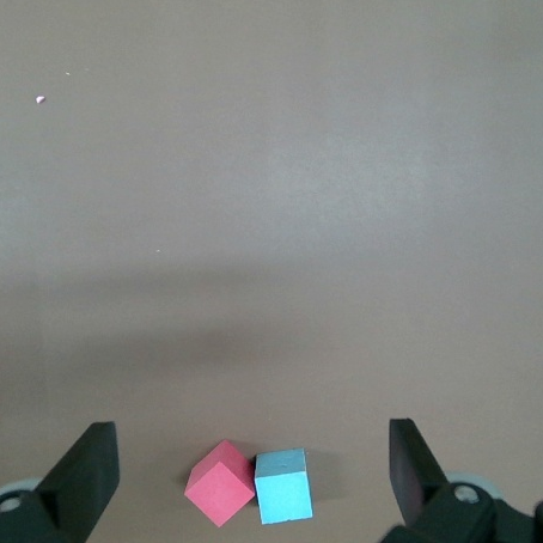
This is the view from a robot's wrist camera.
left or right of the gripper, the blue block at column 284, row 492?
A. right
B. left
A
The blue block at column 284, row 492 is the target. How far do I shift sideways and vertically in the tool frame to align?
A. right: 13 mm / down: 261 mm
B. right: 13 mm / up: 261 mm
A
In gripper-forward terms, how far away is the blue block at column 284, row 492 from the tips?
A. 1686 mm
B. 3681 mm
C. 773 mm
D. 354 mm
D
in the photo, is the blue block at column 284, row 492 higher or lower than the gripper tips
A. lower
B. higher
A
